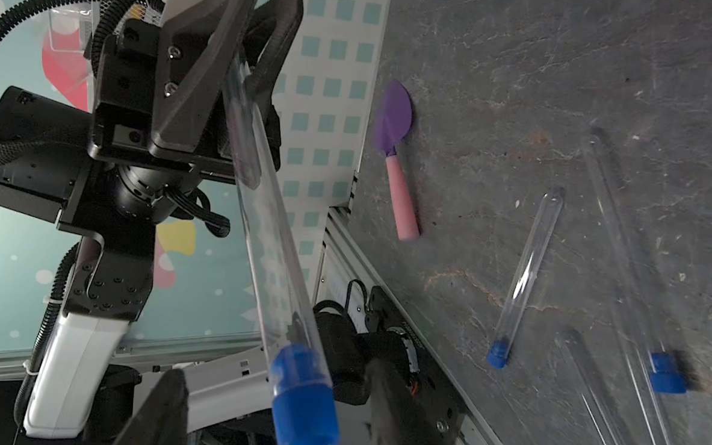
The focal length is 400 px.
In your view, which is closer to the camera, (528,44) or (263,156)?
(263,156)

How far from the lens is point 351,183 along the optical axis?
31.43 inches

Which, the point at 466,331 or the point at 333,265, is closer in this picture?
the point at 466,331

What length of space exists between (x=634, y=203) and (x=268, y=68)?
10.86 inches

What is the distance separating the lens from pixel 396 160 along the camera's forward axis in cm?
54.5

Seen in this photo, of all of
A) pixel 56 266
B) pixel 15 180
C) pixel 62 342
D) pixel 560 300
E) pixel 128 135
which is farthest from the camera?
pixel 56 266

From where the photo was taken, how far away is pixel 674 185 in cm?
30.1

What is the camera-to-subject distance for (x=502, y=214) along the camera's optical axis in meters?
0.423

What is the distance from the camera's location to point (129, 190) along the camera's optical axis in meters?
0.242

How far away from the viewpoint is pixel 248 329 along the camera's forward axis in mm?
857

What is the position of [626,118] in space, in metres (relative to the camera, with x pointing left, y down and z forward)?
(-0.184, -0.071, 0.321)

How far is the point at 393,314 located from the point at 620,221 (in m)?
0.318

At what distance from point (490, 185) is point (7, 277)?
2.469 feet

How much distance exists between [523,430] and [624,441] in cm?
9.1

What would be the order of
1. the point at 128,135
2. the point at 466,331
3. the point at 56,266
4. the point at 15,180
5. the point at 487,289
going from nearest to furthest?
1. the point at 128,135
2. the point at 15,180
3. the point at 487,289
4. the point at 466,331
5. the point at 56,266

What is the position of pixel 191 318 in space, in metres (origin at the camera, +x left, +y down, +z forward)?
(0.333, 0.180, 0.786)

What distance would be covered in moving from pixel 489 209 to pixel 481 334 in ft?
0.388

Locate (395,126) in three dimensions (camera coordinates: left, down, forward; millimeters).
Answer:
(-48, -122, 550)

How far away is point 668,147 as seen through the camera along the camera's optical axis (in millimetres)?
302

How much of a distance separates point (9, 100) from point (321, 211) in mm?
622

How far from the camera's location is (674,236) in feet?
0.994

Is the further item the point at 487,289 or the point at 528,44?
the point at 487,289

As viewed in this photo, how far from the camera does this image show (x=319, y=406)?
3.75 inches
